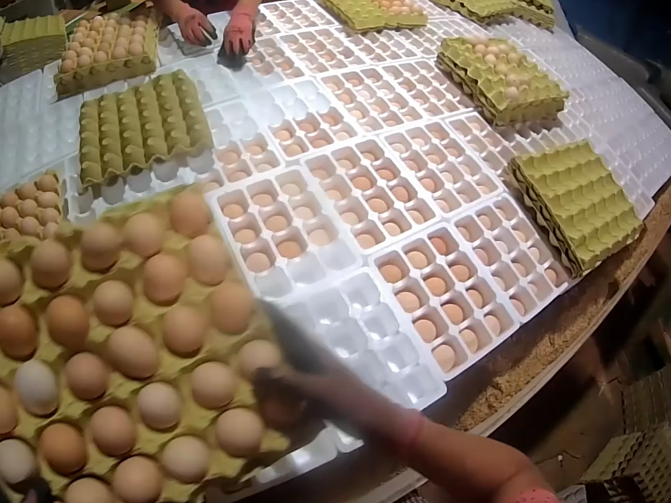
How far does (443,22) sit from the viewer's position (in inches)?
45.75

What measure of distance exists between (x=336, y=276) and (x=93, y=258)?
0.371m

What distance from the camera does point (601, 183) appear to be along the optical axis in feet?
2.404

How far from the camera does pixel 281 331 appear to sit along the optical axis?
12.85 inches

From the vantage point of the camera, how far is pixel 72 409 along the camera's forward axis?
0.746ft

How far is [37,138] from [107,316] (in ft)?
2.526

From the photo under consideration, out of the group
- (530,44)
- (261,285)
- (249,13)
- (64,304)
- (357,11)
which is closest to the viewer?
(64,304)

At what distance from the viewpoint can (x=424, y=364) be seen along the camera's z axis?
545 mm

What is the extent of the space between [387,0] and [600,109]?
85.9 centimetres

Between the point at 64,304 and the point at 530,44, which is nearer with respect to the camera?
the point at 64,304

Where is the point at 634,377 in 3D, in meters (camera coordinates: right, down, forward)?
(1.485, 0.668, 1.361)

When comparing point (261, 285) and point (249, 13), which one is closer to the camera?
point (261, 285)

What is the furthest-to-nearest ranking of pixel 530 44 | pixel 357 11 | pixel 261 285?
pixel 530 44
pixel 357 11
pixel 261 285

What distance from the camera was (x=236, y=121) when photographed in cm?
76.2

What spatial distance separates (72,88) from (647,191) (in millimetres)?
1698

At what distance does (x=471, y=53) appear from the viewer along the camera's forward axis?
87.2 centimetres

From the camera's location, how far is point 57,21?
3.195 feet

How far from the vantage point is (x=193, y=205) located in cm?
34.4

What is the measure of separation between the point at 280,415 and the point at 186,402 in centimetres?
8.2

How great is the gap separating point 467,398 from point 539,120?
76.2 centimetres

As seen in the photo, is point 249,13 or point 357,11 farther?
point 357,11

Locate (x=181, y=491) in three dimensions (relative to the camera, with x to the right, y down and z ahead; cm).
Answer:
(-12.2, 19.8, 24.2)

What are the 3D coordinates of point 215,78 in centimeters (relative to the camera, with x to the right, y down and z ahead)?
(-29.7, -42.3, 82.6)
